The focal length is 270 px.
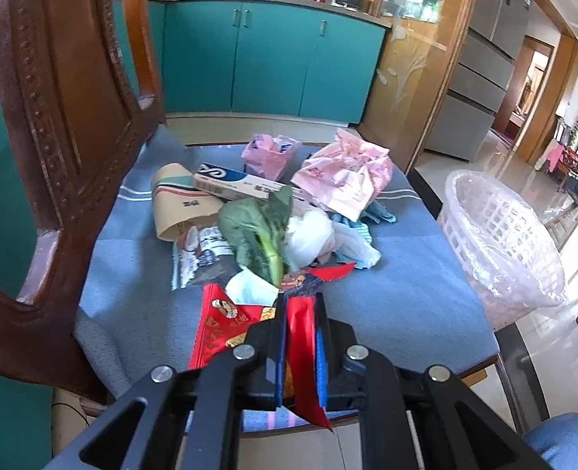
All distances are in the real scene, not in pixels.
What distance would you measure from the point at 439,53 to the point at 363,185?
3.666ft

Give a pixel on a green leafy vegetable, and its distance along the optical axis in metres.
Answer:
[257, 229], 0.199 metres

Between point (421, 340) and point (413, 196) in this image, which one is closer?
point (421, 340)

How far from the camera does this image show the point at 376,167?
283 millimetres

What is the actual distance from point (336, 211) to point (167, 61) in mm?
1468

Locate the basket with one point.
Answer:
(500, 242)

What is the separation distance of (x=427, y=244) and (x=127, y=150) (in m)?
0.38

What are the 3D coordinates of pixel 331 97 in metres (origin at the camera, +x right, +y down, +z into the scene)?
(0.259, -0.858, 1.482)

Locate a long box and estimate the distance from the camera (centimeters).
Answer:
(232, 184), 28.1 centimeters

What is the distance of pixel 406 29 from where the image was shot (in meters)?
1.02

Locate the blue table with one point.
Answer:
(395, 295)

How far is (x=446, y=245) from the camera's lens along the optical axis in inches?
12.10

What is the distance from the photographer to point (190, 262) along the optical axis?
8.37 inches

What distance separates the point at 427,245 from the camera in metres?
0.30

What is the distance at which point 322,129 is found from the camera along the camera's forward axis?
1567mm

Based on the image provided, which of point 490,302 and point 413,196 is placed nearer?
point 490,302

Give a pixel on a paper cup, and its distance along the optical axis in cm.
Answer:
[176, 203], 25.2 cm

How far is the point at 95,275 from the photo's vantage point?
21.5 cm

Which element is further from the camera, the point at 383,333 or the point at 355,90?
the point at 355,90

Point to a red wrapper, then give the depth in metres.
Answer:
(303,346), 0.101 metres

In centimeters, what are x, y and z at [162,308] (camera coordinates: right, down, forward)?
(-11.2, 6.5, 21.0)

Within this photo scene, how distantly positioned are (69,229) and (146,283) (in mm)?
98

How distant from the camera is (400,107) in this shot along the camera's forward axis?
1195 mm
